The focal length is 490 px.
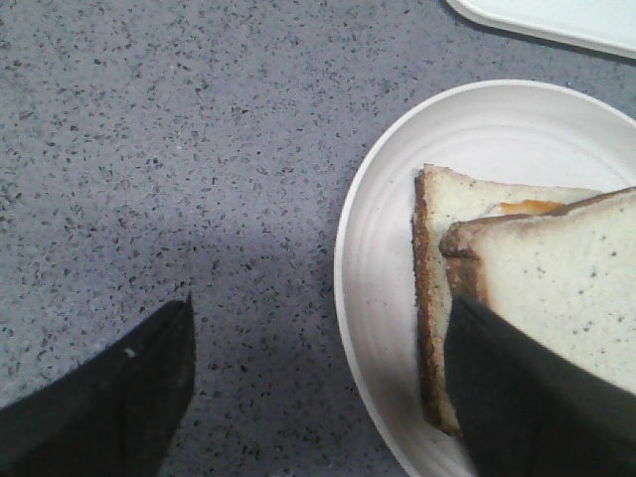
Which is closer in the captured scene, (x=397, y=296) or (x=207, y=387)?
(x=207, y=387)

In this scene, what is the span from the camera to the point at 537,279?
0.168 m

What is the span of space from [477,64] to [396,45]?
4.6 cm

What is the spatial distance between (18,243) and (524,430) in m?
0.183

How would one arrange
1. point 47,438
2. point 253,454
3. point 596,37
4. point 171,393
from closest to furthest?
point 47,438, point 171,393, point 253,454, point 596,37

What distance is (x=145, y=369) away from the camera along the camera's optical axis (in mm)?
83

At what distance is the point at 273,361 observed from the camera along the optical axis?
0.192 meters

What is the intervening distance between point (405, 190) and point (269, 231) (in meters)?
0.065

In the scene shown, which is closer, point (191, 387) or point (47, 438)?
point (47, 438)

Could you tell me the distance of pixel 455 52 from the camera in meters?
0.263

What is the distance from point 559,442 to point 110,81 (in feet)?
0.694

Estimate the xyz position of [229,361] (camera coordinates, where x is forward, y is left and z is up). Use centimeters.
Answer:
(18.8, 3.5, -5.6)

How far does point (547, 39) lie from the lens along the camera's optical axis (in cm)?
28.3

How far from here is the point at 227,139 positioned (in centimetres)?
21.8

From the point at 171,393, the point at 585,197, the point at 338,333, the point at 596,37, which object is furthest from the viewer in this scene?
the point at 596,37

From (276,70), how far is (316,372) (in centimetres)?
14.0

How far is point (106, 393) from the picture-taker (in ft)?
0.239

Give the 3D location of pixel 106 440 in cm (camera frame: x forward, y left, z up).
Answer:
(7.3, 3.2, -3.3)

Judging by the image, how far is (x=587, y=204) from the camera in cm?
17.5

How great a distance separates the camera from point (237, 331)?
0.632 ft

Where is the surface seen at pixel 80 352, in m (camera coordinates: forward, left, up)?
(0.178, 0.086, -0.049)

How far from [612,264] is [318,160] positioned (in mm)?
123

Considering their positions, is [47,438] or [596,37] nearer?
[47,438]
